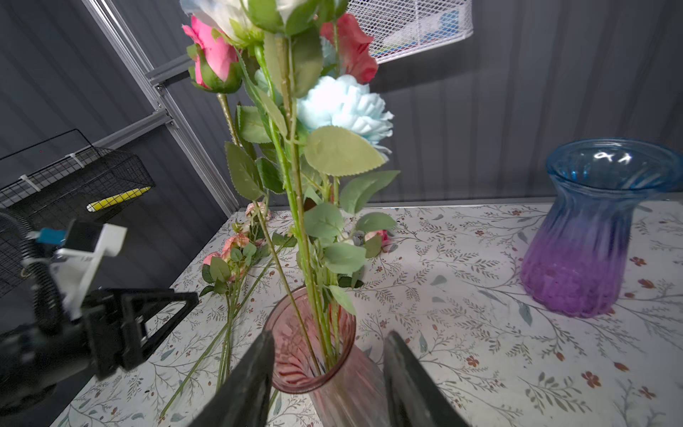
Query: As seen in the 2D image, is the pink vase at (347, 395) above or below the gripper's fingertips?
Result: below
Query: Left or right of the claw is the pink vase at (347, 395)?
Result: right
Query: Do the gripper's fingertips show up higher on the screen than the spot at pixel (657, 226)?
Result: no
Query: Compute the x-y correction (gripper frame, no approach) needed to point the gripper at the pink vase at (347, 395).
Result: 2.1 cm to the right, then 18.3 cm down
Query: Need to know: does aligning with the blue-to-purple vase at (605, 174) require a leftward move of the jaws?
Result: no
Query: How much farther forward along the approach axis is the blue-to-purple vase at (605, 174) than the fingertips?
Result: 20.4 cm
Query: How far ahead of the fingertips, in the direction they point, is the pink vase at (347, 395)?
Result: 7.6 cm
